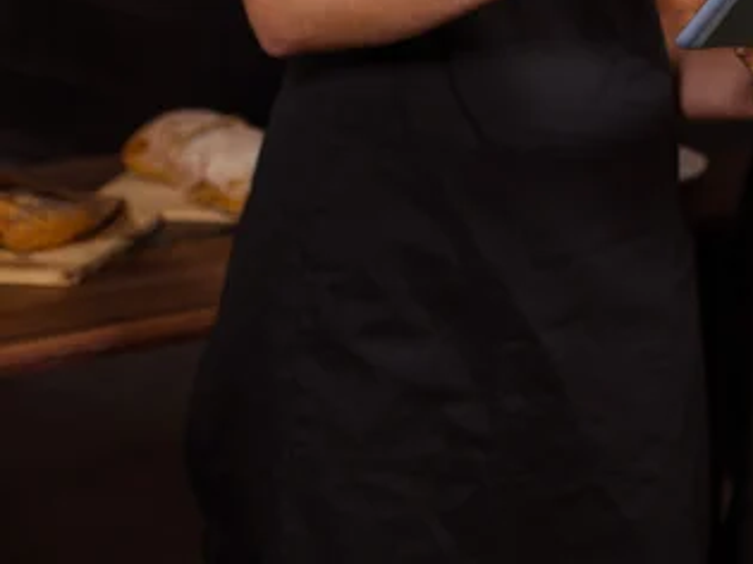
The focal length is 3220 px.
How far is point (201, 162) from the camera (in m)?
2.996
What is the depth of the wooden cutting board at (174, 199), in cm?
295.4
